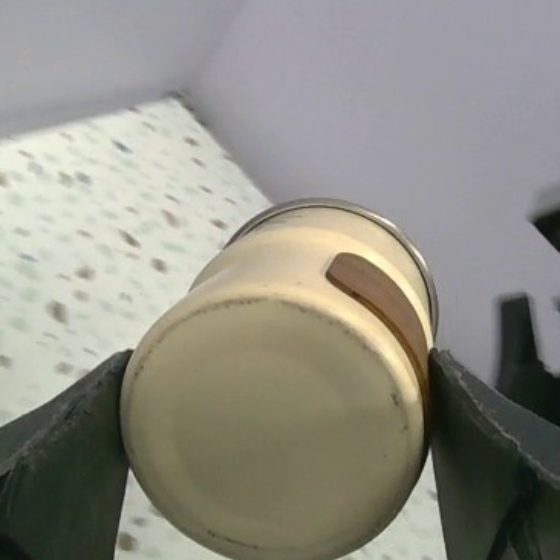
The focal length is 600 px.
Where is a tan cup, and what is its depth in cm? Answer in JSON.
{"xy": [274, 401], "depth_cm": 11.6}
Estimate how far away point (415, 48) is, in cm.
77.8
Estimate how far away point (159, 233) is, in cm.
71.8
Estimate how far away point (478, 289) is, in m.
0.856
